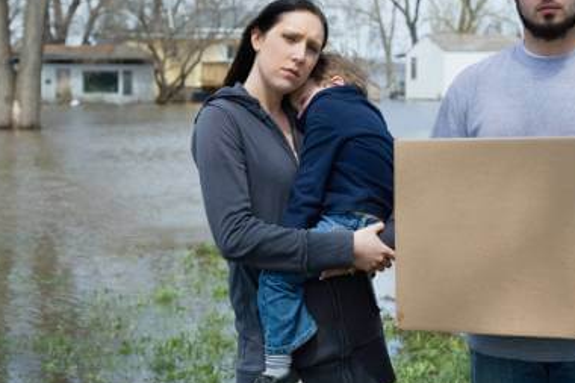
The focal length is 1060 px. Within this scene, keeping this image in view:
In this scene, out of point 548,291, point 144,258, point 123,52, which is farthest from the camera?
point 123,52

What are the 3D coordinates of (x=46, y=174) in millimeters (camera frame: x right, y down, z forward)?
(-3982, -277, 17571)

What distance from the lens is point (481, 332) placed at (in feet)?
8.12

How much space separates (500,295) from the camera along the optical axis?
244 cm

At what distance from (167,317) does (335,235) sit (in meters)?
4.86

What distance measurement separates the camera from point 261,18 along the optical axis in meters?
2.80

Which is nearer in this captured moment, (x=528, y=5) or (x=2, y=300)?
(x=528, y=5)

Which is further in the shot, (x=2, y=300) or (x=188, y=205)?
(x=188, y=205)

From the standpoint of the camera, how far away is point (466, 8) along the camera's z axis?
2853 inches

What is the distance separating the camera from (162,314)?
739cm

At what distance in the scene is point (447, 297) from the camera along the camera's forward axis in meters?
2.49

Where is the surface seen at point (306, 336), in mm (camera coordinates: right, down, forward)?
(47, 358, 2624)

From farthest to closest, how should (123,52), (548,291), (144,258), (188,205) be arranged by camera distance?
(123,52) > (188,205) > (144,258) > (548,291)

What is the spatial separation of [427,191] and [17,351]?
443cm

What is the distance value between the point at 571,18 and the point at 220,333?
4.29 meters

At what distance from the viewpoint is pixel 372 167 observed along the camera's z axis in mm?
2669

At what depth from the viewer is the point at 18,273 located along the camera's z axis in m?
9.08

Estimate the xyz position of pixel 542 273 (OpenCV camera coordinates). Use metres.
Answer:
(0.58, 0.19, 2.39)

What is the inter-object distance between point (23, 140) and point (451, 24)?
174 ft

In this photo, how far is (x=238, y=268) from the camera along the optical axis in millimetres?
2770

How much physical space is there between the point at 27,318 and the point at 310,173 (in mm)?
5102

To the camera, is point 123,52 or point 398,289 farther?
point 123,52

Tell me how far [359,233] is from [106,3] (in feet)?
190
